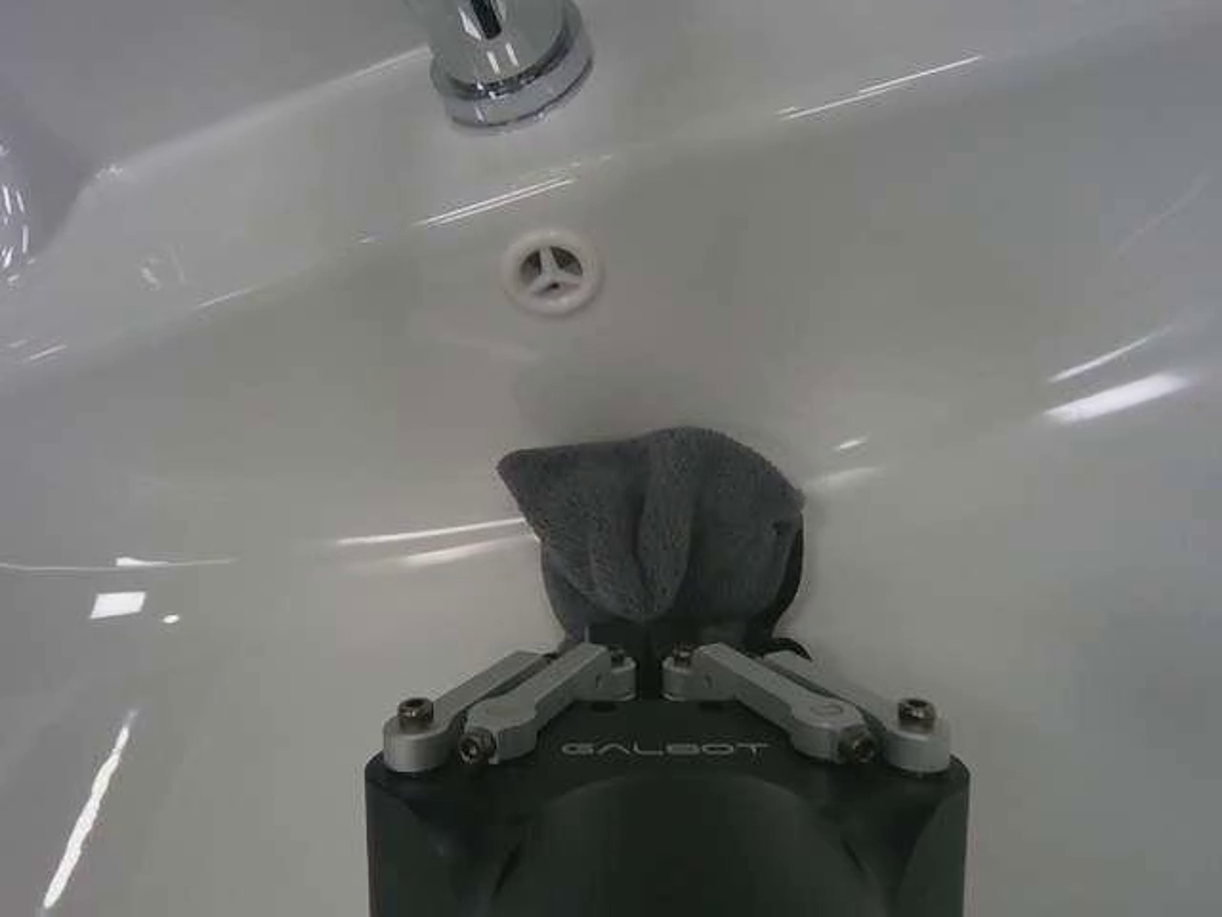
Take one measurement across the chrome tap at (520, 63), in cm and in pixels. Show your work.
Physical span ≈ 4.7 cm
Edge pixels: (430, 63), (590, 63)
Span in the image = 590 - 430 = 160 px
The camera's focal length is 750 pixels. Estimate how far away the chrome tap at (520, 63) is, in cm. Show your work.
Distance = focal length × physical span / span in the image = 750 × 4.7 / 160 = 22.0 cm
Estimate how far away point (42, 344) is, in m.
0.241
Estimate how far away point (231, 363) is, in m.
0.233
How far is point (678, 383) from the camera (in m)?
0.235
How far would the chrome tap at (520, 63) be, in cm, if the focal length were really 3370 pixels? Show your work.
Distance = focal length × physical span / span in the image = 3370 × 4.7 / 160 = 99.0 cm
